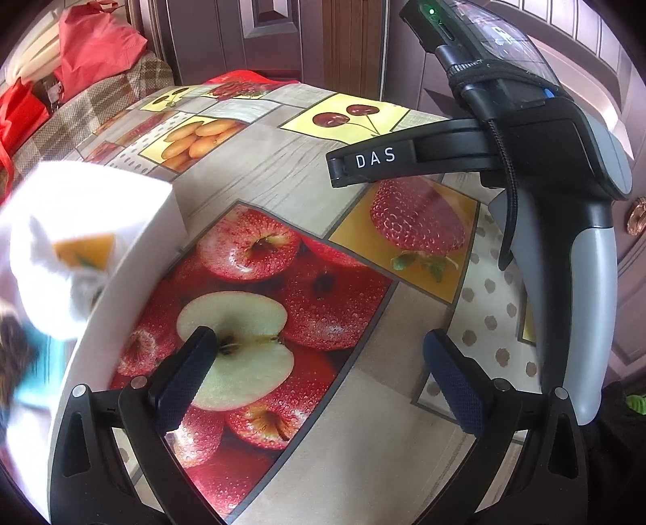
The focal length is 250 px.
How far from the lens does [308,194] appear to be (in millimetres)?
167

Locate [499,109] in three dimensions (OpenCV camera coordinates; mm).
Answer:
(55, -47, 50)

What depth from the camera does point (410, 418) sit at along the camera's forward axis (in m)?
0.089

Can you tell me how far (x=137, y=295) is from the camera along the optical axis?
0.369 ft

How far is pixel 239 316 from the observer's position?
0.119 metres

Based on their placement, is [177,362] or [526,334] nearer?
[177,362]

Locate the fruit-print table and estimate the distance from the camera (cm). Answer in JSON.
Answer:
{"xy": [263, 178], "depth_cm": 18.0}

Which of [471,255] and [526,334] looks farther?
[471,255]

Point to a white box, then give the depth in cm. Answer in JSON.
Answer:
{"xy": [133, 259], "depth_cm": 10.3}

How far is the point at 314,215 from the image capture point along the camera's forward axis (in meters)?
0.156

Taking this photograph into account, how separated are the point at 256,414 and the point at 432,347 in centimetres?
8.2

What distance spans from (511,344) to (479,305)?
0.032 meters

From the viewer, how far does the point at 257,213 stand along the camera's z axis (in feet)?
0.518

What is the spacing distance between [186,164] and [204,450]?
0.767ft

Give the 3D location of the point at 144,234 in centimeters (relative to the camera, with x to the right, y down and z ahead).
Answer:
(-9.2, -1.6, 10.7)

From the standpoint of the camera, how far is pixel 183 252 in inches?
5.62

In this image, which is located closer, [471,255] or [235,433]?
[235,433]

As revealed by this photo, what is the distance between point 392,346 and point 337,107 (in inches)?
10.51

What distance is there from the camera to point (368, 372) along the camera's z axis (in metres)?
0.103
